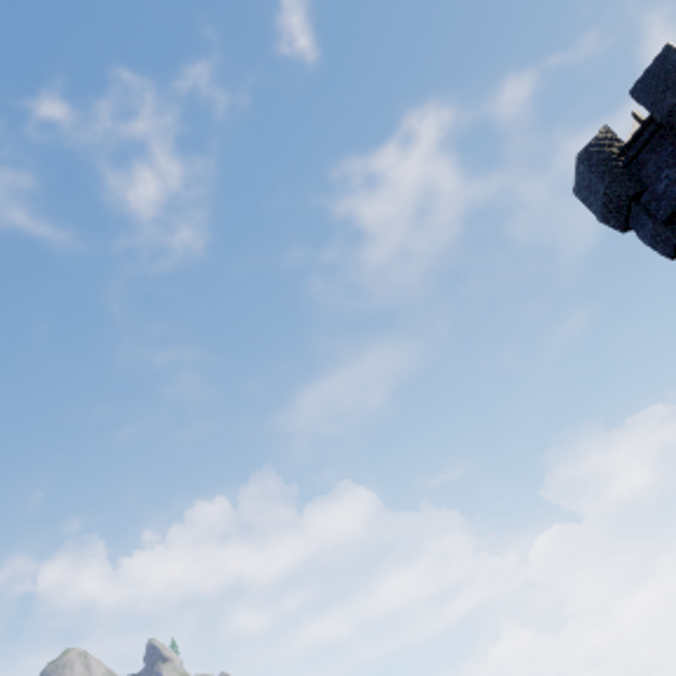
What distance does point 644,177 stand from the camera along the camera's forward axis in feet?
56.4

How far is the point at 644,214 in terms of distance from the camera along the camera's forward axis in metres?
17.0

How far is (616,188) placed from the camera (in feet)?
56.6

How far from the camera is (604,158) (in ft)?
58.4

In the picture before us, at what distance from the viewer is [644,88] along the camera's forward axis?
16694 mm

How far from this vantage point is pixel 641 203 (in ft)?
56.4

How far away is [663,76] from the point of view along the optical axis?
16353 mm

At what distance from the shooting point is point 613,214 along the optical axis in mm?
17910
